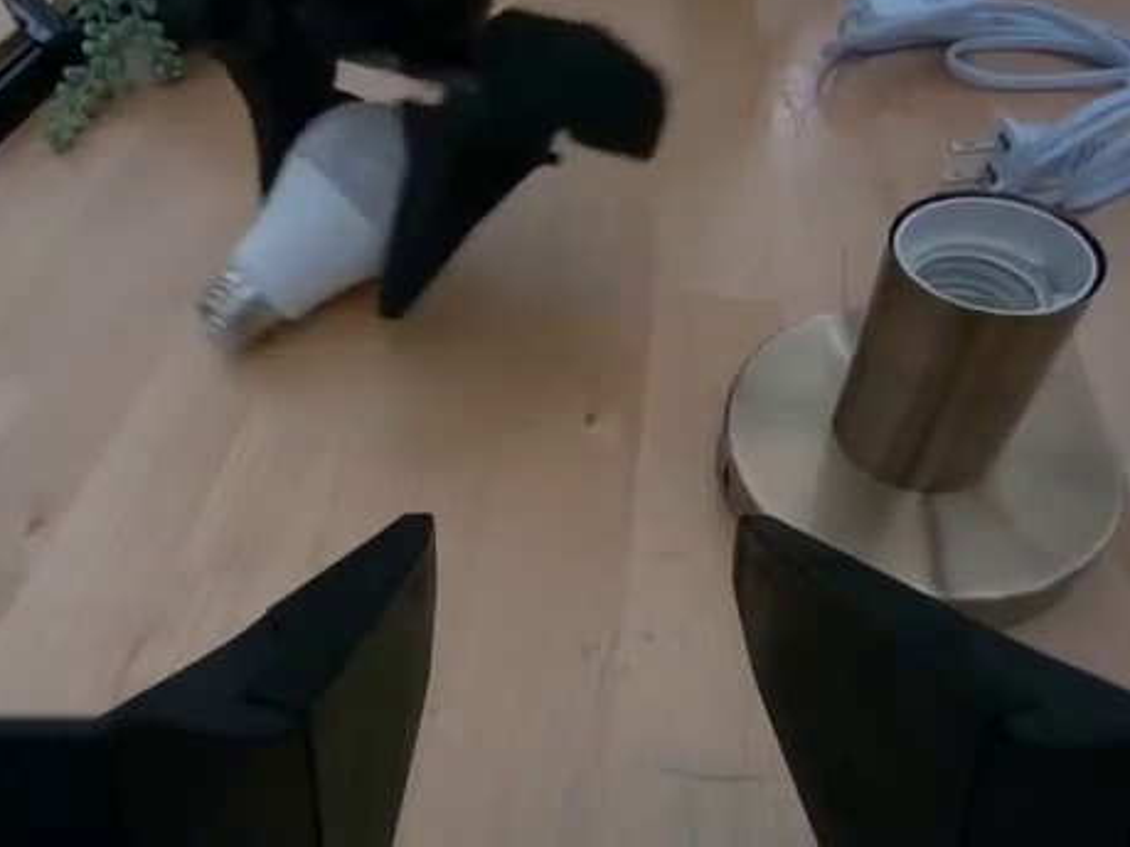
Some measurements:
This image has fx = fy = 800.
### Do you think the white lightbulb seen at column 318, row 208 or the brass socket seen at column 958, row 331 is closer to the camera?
The brass socket

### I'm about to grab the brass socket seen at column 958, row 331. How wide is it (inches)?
1.5 inches

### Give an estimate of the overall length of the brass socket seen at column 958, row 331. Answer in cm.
7.1 centimetres

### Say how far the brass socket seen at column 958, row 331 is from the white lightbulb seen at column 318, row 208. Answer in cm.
19.8 centimetres

